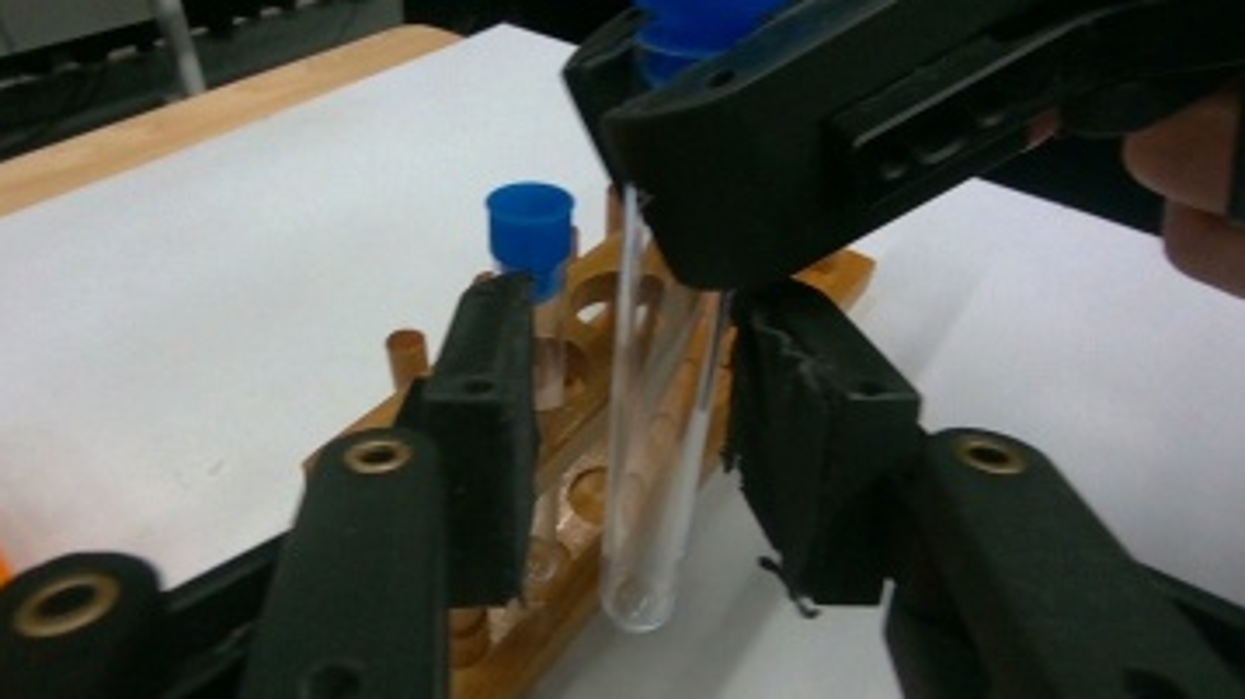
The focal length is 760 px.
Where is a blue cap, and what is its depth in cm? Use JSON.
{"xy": [526, 206], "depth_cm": 13.4}
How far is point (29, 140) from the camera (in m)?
1.648
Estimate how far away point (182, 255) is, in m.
0.327
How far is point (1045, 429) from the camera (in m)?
0.263
